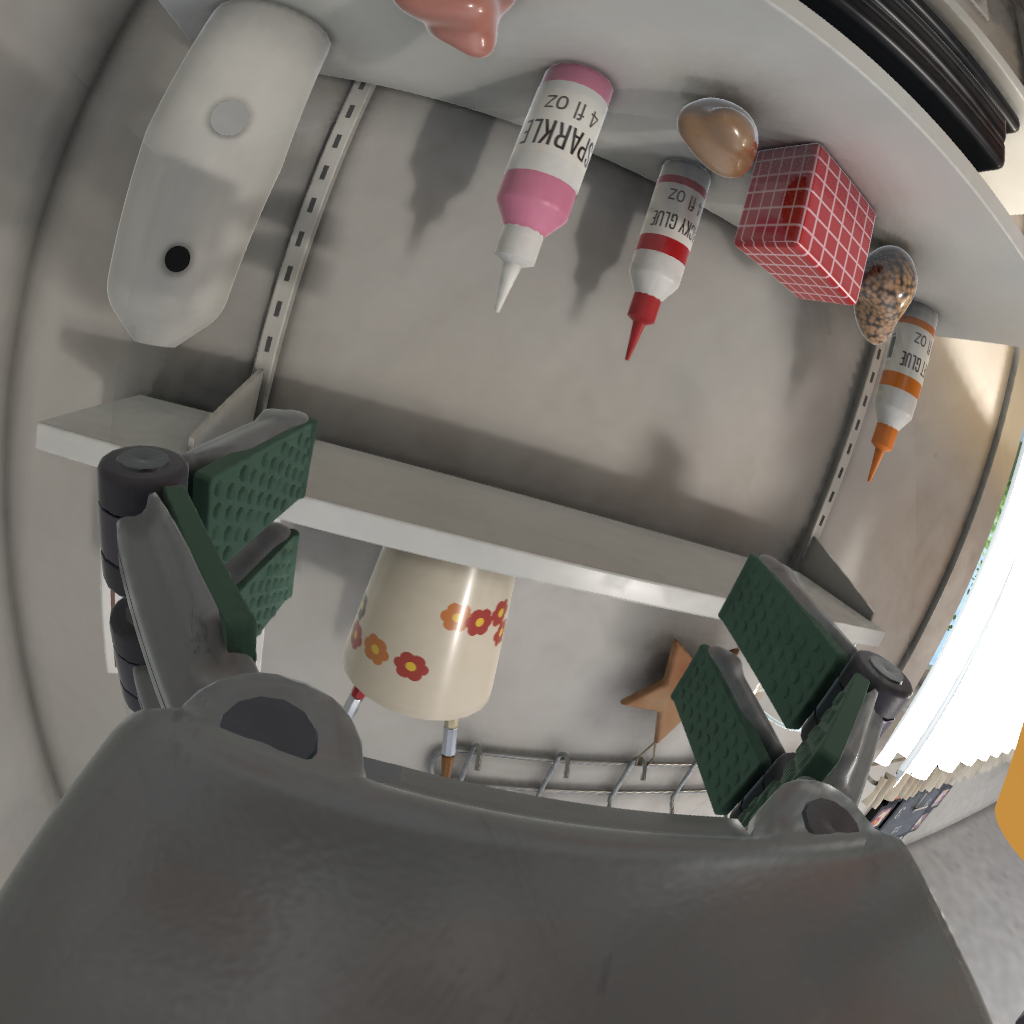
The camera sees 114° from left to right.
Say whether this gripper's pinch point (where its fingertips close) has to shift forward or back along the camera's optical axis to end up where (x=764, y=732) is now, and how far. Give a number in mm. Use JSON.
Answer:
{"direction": "back", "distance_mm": 26}

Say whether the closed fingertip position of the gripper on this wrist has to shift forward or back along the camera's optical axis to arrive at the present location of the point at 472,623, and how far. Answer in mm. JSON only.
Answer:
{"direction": "forward", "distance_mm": 175}

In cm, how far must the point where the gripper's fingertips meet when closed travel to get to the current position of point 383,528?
15.4

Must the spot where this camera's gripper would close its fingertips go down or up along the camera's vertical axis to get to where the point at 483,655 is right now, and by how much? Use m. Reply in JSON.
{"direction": "down", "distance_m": 0.075}

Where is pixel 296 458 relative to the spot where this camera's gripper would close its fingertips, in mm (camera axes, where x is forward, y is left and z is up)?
(-22, 49, 28)

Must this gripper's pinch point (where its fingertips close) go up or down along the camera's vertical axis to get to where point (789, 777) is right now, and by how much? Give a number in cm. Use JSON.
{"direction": "down", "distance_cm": 2.2}

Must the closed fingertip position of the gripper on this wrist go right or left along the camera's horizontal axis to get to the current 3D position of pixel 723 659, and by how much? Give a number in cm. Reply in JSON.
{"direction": "right", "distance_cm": 5.6}

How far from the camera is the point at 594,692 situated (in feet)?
1.692

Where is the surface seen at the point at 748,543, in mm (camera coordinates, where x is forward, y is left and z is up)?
(492, -244, -32)

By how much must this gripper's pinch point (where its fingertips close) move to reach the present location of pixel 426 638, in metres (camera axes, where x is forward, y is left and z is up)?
(0.169, 0.052, -0.059)

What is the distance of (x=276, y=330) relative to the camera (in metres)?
0.344

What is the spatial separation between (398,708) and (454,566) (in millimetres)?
102

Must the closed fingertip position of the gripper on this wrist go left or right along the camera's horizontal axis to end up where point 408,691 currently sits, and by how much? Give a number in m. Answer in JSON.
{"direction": "left", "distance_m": 0.065}

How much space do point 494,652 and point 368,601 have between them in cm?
8.8

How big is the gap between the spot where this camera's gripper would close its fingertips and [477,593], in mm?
176

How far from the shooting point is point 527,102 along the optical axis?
0.925 ft

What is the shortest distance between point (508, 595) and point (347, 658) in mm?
118

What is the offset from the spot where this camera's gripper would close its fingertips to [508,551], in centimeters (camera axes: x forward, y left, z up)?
(15.4, 0.3, -0.5)

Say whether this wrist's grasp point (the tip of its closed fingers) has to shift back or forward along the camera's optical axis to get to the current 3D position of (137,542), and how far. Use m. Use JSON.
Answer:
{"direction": "back", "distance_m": 0.071}

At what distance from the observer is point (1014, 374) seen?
0.498m
